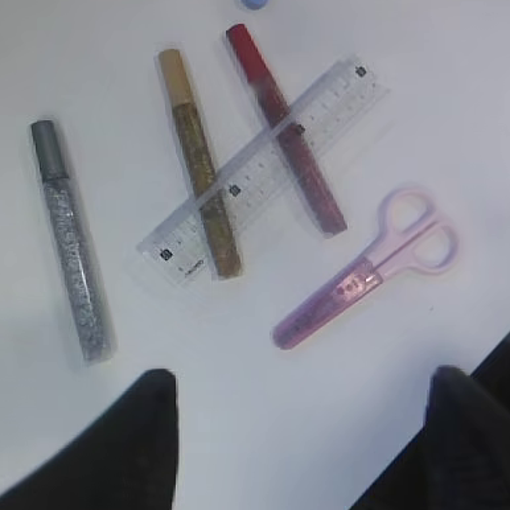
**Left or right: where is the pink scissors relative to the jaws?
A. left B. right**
B.

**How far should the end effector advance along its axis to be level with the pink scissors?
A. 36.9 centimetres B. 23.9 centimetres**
B.

